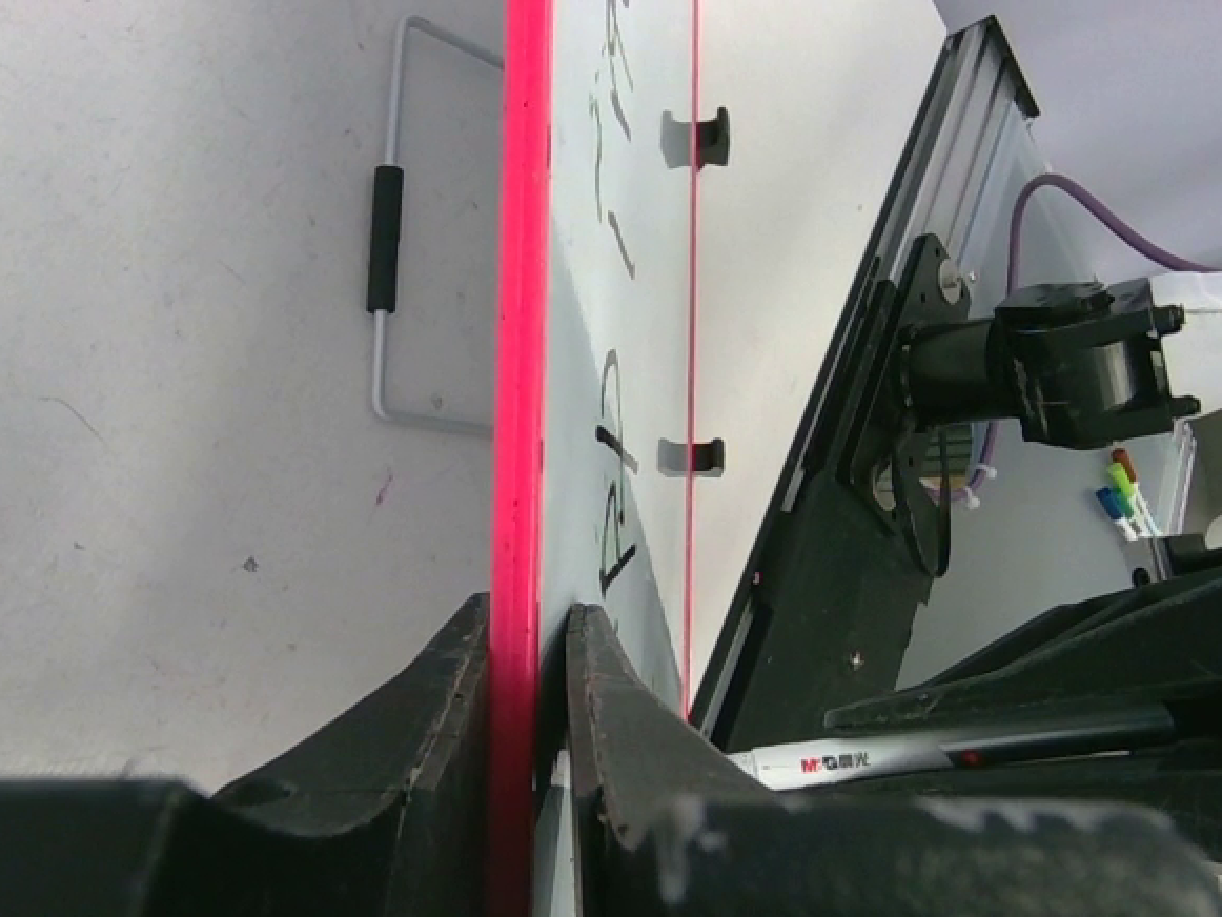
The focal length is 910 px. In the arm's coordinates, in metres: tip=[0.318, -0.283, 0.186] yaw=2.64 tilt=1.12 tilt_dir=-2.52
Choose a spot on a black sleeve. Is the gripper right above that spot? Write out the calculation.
Black sleeve: at (388, 236)
Spot straight below the gripper: (178, 594)
Gap right in the image ≈ 0.069 m
Gap up in the image ≈ 0.130 m
Image right, in the arm's axes = (cos(yaw), sin(yaw)) = (cos(2.64), sin(2.64)) = (-0.877, 0.481)
Image up, in the arm's axes = (-sin(yaw), cos(yaw)) = (-0.481, -0.877)
Move = gap right × image right + gap up × image up = 0.069 × (-0.877, 0.481) + 0.130 × (-0.481, -0.877) = (-0.123, -0.081) m
New position = tip + move = (0.318, -0.283) + (-0.123, -0.081) = (0.195, -0.364) m
Length of the move = √((-0.123)² + (-0.081)²) = 0.147 m
Lined up (within 0.02 m)? 0.147 ≥ 0.02, so no
